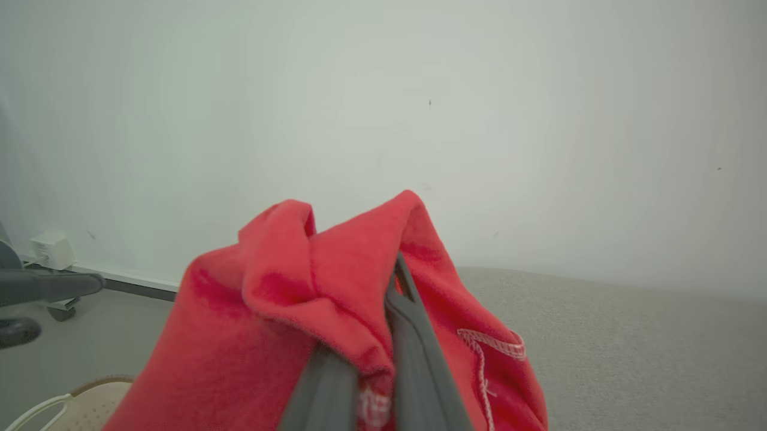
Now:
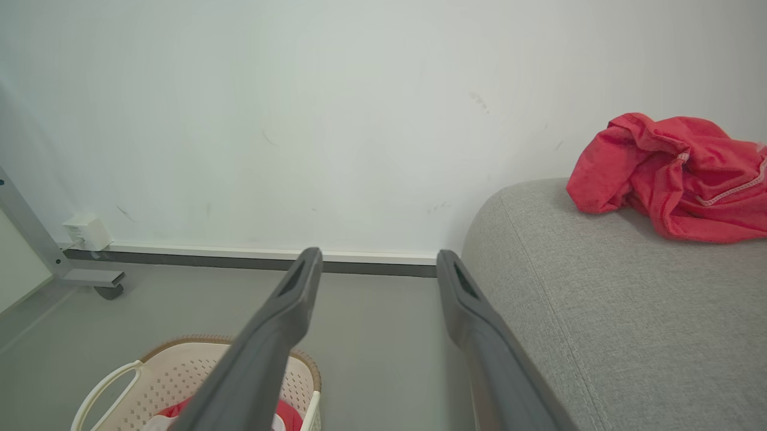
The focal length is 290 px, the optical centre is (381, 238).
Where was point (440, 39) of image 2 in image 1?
[396, 136]
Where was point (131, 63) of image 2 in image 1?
[125, 112]
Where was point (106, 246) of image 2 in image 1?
[69, 267]
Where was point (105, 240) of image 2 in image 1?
[69, 260]
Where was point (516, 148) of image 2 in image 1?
[458, 231]
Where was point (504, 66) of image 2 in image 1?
[448, 164]
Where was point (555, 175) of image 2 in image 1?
[492, 259]
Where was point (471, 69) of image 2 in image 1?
[421, 162]
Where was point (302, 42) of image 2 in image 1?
[278, 120]
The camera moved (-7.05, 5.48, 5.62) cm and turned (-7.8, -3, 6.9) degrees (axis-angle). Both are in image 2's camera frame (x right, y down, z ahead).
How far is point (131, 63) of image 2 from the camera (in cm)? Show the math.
In image 1: (125, 112)
Lens distortion: too large to triangulate
Depth by eye ~ 55.5 cm
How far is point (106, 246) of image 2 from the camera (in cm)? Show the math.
In image 1: (69, 267)
Lens distortion: too large to triangulate
Depth by eye ~ 83.5 cm
